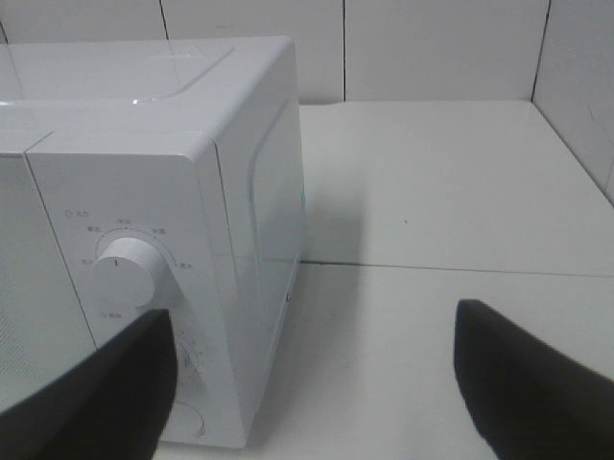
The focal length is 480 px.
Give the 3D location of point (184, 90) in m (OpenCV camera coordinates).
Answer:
(-0.083, -0.083, 0.326)

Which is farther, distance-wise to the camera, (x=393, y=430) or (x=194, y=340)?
(x=393, y=430)

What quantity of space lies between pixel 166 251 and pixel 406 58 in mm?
746

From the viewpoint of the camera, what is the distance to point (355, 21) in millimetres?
868

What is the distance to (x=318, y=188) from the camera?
66.1cm

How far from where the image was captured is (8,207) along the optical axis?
265 mm

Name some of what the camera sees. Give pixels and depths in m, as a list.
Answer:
- tiled wall (432, 49): 0.882 m

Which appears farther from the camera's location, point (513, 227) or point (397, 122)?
point (397, 122)

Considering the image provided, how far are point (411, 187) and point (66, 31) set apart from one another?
70.6 cm

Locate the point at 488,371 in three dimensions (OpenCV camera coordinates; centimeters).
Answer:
(3.9, 3.4, 10.5)

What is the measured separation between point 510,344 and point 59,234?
24.7 centimetres

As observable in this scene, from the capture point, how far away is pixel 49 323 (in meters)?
0.305

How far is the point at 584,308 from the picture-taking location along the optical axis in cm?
45.0

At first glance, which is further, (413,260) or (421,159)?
(421,159)

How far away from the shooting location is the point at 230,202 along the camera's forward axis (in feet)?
0.956

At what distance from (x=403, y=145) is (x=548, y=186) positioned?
22.8 cm

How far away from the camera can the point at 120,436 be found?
0.308 feet

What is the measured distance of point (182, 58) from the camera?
394 millimetres
